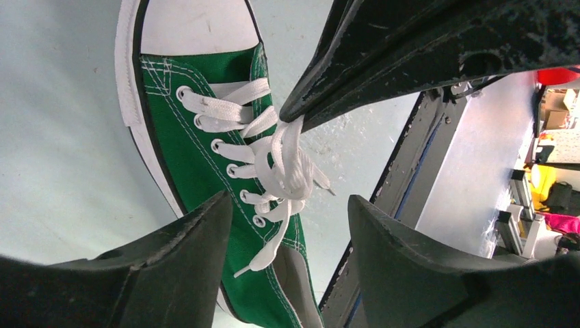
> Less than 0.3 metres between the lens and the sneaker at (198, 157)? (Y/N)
Y
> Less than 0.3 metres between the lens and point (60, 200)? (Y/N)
Y
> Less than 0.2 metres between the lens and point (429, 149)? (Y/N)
N
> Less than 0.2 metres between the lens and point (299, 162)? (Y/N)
Y
